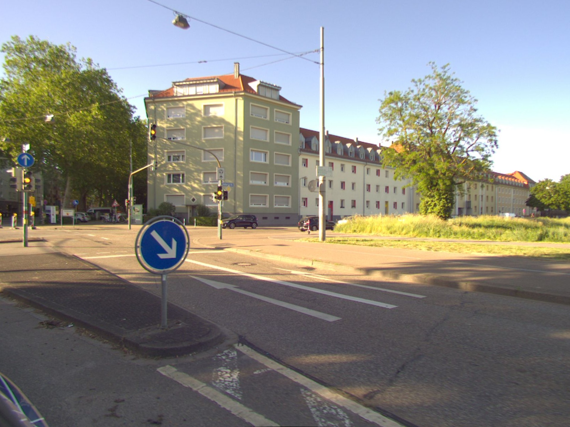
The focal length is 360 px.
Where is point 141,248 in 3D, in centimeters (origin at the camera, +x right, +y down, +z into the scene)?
(-472, 113, 1177)

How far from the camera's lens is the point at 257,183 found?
4703 centimetres

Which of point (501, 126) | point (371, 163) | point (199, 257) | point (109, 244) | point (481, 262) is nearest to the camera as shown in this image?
point (481, 262)

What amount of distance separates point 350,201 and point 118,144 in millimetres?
37132

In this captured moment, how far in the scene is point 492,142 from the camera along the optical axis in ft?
105

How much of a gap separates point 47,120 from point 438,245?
4991 cm

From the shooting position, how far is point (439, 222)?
28.1m

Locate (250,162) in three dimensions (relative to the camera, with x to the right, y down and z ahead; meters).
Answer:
(-4.52, -6.42, 46.27)

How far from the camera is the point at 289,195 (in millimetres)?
50967

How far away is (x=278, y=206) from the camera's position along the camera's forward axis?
162 feet

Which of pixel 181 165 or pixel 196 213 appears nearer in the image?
pixel 196 213

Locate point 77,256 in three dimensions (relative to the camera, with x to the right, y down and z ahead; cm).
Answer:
(-508, 101, 879)

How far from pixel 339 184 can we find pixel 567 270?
5048 cm

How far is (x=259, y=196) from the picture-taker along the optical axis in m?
47.8

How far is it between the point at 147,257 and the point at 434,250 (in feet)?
28.5

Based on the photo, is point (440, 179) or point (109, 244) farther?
point (440, 179)

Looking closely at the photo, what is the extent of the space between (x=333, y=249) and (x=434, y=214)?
22717mm

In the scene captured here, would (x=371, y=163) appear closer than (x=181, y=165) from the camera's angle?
No

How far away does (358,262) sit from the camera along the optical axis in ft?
33.9

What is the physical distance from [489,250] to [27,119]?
4597 centimetres

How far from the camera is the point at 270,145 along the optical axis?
159 ft

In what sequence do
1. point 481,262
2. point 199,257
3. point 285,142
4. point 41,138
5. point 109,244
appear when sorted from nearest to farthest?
point 481,262
point 199,257
point 109,244
point 41,138
point 285,142

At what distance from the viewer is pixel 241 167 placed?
4566cm
